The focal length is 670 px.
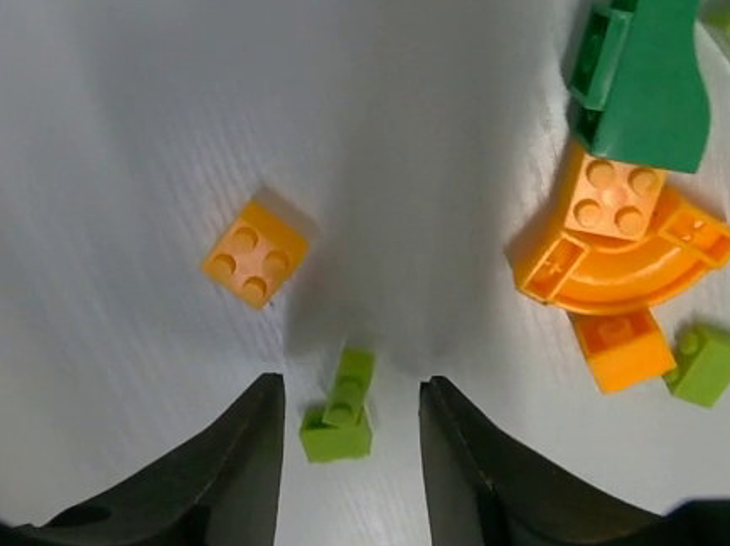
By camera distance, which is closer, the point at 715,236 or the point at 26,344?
the point at 715,236

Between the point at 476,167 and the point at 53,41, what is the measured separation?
8.7 centimetres

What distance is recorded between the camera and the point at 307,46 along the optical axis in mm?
126

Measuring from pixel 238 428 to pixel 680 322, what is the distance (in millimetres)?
98

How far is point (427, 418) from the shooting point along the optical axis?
0.129m

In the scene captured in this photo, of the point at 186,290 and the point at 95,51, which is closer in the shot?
the point at 95,51

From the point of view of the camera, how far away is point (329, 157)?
0.443 ft

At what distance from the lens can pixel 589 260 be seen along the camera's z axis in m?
0.134

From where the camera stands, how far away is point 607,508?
2.90 inches

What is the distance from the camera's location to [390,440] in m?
0.166

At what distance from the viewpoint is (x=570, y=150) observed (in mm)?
130

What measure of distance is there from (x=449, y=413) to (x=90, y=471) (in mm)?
116

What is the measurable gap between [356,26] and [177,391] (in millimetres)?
97

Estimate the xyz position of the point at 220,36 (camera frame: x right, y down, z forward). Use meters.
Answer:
(-0.028, -0.045, 0.126)

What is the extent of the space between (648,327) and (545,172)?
37 millimetres

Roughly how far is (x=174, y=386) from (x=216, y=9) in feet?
0.293

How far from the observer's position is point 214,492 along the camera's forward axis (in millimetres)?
80

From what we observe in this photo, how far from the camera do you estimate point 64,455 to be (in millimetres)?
178

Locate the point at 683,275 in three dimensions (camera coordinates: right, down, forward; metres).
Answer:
(0.065, 0.001, 0.134)

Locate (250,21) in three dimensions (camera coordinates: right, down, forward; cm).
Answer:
(-2.1, -4.7, 12.5)
